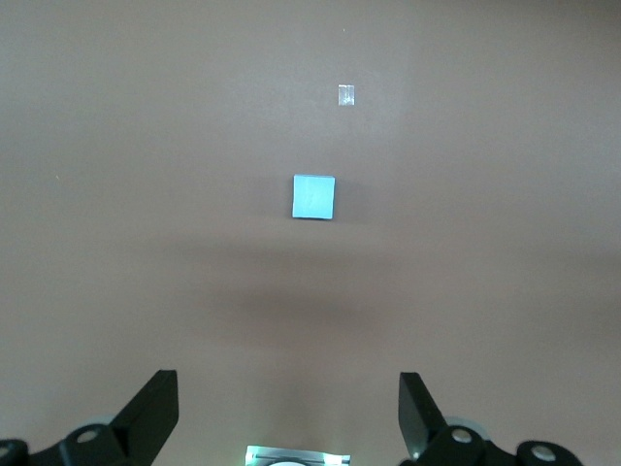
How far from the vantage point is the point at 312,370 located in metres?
0.671

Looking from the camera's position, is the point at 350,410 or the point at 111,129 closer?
the point at 111,129

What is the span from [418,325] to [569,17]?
53.4cm

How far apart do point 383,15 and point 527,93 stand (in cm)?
25.5

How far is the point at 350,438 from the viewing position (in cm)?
70.0

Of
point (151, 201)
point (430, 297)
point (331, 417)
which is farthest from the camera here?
point (331, 417)

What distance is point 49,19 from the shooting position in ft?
1.810

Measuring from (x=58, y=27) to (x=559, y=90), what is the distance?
0.769 metres

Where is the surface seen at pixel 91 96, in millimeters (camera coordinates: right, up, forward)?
(-341, 216, 574)

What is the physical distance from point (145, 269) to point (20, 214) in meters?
0.215

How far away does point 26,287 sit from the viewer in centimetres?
63.1

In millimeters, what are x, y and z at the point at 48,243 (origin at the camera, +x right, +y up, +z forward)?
(-439, -10, 617)

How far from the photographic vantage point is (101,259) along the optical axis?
2.048 feet

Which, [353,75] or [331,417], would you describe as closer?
[353,75]

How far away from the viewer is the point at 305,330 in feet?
2.150

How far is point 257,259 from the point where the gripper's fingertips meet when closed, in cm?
47.3

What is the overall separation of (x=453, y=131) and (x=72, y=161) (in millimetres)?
607

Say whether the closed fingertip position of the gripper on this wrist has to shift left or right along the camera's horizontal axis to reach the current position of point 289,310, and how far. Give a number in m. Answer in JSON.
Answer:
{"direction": "left", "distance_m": 0.031}

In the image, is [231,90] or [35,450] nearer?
[231,90]

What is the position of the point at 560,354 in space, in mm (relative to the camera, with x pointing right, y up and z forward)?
(447, -213, 674)

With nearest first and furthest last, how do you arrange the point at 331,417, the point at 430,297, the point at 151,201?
the point at 151,201 → the point at 430,297 → the point at 331,417

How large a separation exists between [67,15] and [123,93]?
5.14 inches

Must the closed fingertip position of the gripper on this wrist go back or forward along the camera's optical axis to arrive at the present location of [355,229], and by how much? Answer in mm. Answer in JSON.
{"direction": "forward", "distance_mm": 458}

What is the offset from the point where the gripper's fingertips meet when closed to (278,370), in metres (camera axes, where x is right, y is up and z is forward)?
(-0.051, -0.175, 0.505)

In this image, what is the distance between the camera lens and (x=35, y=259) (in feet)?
2.040

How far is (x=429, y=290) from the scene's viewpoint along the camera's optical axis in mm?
645

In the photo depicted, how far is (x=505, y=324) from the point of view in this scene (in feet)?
2.167
